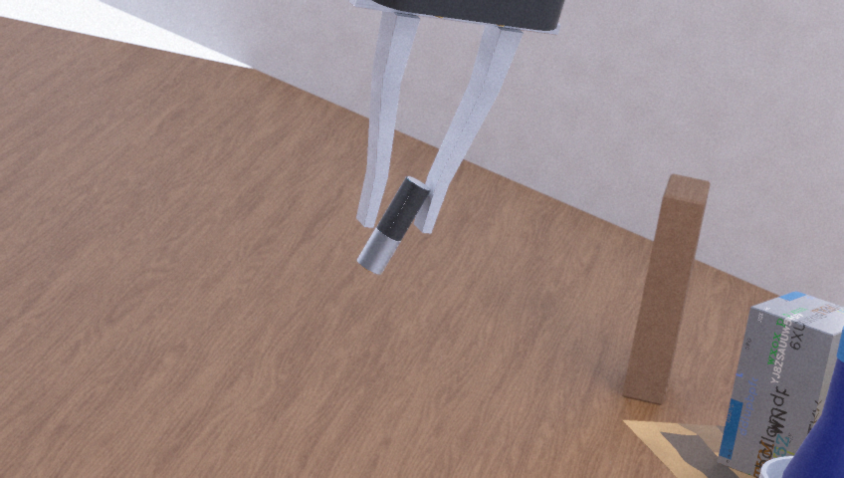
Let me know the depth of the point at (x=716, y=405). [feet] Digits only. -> 15.6
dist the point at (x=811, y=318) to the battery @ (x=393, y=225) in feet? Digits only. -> 2.2
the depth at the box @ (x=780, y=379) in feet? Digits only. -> 6.6
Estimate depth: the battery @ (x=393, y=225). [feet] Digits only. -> 4.7
